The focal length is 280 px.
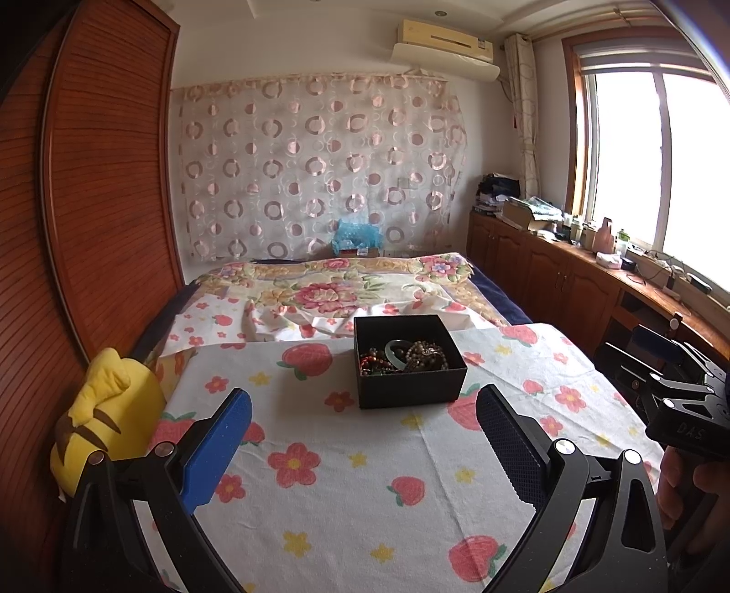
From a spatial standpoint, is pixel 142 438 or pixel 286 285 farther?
pixel 286 285

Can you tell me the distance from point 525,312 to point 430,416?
65.65 inches

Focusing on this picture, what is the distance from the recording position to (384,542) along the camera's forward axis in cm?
18.3

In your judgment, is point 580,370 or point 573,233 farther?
point 573,233

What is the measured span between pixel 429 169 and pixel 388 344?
201.3cm

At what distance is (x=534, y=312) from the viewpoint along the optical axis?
1566mm

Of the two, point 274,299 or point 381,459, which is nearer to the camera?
point 381,459

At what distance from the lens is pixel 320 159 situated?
1848 millimetres

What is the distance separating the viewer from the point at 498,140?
75.56 inches

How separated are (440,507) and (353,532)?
0.279ft

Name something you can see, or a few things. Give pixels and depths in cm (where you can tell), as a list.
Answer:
- strawberry-print cloth (346, 479): 24.2 cm
- yellow plush (102, 411)

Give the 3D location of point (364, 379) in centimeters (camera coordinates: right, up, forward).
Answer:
(0.0, -7.6, 30.0)

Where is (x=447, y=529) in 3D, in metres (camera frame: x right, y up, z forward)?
(0.076, -0.200, 0.190)

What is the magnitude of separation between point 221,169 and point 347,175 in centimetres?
97.9

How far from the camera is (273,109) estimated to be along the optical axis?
158.9 centimetres

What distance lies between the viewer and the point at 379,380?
302 mm

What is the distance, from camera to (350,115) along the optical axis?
5.615 feet

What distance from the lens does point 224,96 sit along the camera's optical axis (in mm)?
1446
